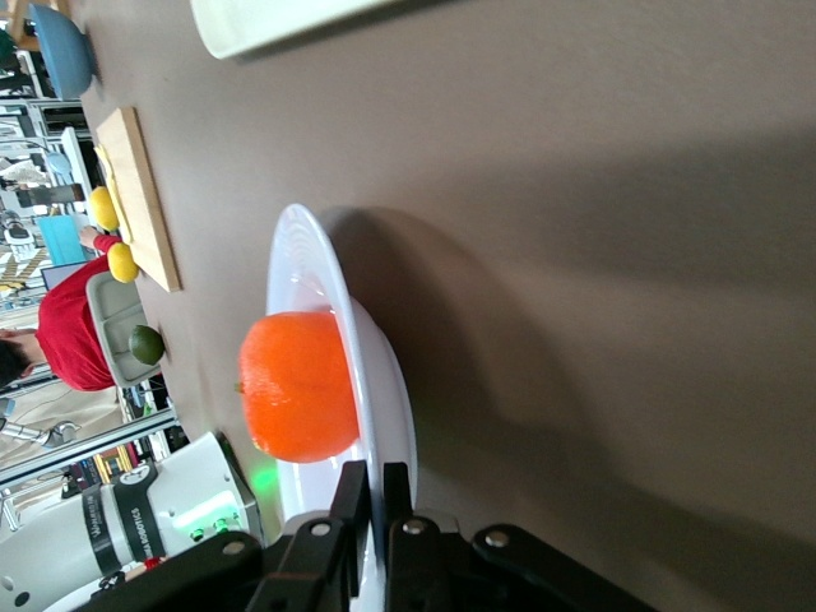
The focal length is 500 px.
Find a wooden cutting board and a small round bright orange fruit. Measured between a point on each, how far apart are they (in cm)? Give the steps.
Wooden cutting board: at (143, 228), depth: about 70.0 cm
Small round bright orange fruit: at (296, 385), depth: about 18.9 cm
Difference in the image plane: about 36.7 cm
Depth difference = 70.0 - 18.9 = 51.1 cm
Distance = sqrt(difference in the image plane^2 + depth difference^2) = sqrt(36.7^2 + 51.1^2) = 62.9 cm
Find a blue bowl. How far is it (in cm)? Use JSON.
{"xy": [69, 60], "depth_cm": 73.4}
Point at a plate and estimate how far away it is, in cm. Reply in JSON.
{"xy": [307, 281], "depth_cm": 22.8}
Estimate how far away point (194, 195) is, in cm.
47.7
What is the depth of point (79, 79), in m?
0.761
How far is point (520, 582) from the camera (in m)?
0.097
